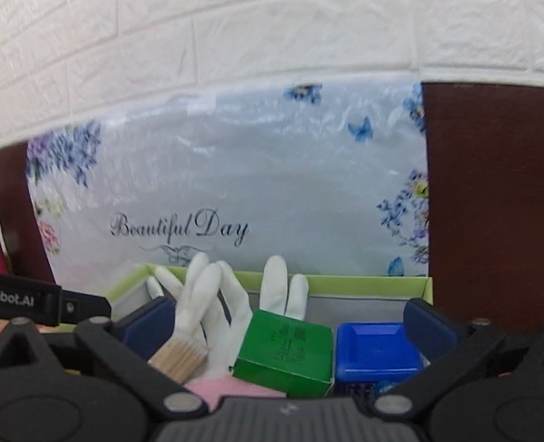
Query: How far away from the viewer does the spot at pixel (48, 228) sit, in cm? Roughly is fine. Digits only.
Result: 42
Query: Distance of the blue box at (376, 350) from the lens, in cm? Roughly is fine. Digits only.
Result: 21
Query: Estimate the camera's range to the spot at pixel (187, 165). Use cm. Roughly is fine. Digits only.
Result: 32
Query: What's the z-distance of the light green open box at (363, 282) from the camera, in cm? Roughly is fine. Digits only.
Result: 28
Query: How far does the spot at pixel (47, 222) lie from the point of view of this shot, in cm? Roughly is fine. Digits only.
Result: 42
Query: Which object has the greater depth, the spot at pixel (413, 143) or the spot at pixel (45, 76)?
Result: spot at pixel (45, 76)
Query: What depth would a depth sensor at the camera report for the spot at pixel (401, 208), in cm? Roughly is fine. Digits only.
Result: 27
